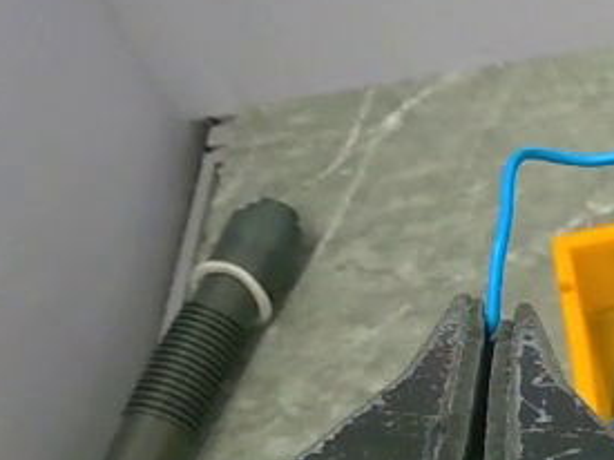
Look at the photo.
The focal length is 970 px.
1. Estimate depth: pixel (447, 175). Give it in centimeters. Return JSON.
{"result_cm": 68.4}
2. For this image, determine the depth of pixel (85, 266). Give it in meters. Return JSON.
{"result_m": 0.686}
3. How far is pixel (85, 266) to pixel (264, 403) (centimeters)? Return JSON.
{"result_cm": 15.5}
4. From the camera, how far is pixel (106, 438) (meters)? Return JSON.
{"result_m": 0.679}
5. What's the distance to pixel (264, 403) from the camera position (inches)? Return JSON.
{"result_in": 24.7}
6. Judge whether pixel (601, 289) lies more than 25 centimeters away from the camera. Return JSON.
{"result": true}
